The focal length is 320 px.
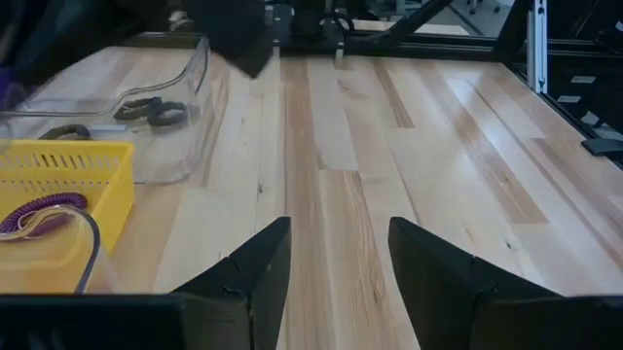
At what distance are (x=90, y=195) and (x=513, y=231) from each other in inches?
15.53

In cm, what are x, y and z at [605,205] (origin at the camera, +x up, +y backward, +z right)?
(-3.0, -33.1, 31.0)

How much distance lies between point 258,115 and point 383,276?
256mm

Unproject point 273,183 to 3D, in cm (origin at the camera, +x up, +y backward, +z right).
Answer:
(-0.6, -32.2, -4.1)

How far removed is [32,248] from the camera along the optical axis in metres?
0.245

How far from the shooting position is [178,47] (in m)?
0.535

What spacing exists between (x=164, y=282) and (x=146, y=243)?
0.140 feet

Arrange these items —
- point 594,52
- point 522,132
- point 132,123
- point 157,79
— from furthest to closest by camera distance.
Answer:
point 594,52 > point 157,79 > point 522,132 > point 132,123

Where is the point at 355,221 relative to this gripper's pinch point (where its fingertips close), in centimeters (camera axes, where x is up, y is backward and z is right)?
(-2.1, -18.4, 2.9)

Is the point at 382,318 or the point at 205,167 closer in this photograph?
the point at 382,318

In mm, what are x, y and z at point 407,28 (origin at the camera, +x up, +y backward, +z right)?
(258, -541, 162)

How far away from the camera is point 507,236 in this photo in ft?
0.960

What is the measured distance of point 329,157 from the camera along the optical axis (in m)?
0.357

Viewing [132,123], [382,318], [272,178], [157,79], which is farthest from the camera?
[157,79]

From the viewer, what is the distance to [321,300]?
0.237 metres

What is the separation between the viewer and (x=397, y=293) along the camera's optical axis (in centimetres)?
24.6

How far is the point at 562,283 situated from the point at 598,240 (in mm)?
77

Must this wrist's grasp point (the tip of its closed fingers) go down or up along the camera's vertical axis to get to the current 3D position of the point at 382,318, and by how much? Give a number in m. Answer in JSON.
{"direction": "down", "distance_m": 0.084}

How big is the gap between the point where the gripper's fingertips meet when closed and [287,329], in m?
0.145

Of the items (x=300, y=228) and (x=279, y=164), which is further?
(x=279, y=164)

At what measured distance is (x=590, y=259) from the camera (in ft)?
0.921

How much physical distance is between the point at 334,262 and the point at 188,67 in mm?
202

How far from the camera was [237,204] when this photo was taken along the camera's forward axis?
29.9 centimetres

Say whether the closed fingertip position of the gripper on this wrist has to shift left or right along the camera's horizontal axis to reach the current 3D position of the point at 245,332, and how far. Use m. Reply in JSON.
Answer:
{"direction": "left", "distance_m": 0.023}

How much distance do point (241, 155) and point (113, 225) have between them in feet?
0.475

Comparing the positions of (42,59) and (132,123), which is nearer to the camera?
(42,59)

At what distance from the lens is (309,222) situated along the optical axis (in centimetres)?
28.9
